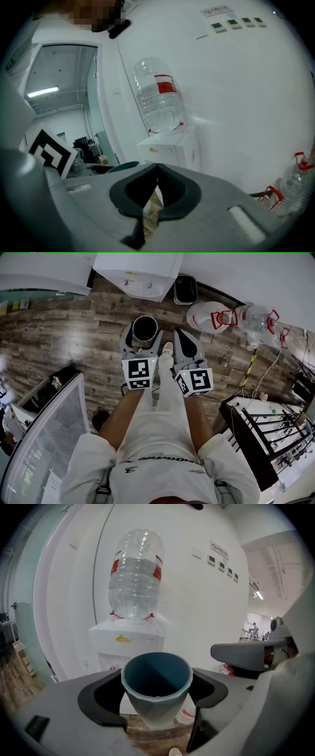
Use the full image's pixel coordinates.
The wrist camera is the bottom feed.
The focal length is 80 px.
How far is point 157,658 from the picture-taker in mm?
97

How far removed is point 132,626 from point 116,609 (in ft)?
0.36

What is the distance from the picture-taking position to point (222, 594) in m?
0.57

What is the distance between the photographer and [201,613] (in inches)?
23.36

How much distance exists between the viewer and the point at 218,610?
61.3 cm

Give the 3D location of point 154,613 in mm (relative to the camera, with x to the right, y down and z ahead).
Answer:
(-22, -116, 537)

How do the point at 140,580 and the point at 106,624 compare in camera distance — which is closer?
the point at 140,580

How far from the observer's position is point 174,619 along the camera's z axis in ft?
1.88

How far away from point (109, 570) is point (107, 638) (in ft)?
1.57

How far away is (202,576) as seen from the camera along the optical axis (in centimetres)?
50.5

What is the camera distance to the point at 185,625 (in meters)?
0.60

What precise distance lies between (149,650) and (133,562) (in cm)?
34.3

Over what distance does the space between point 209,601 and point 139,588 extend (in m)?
0.61

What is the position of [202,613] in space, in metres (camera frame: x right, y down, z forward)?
(0.387, -0.139, 0.595)

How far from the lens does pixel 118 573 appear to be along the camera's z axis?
0.23m

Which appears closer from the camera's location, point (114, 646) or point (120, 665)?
point (114, 646)

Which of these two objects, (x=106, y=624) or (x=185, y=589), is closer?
(x=106, y=624)
